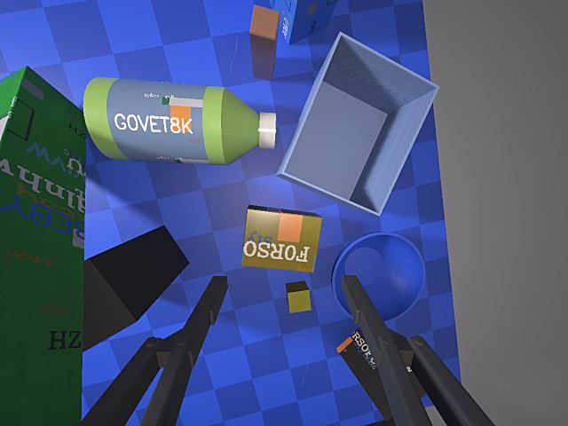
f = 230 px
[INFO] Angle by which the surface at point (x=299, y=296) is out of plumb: 89 degrees
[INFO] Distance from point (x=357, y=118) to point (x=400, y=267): 17 cm
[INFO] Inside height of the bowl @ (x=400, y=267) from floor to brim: 3 cm
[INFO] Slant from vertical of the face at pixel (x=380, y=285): 47 degrees
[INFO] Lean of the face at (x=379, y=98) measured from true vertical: 0 degrees
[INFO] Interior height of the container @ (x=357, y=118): 7 cm
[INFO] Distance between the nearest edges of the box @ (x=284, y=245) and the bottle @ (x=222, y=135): 4 cm
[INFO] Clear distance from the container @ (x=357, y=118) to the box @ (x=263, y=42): 4 cm
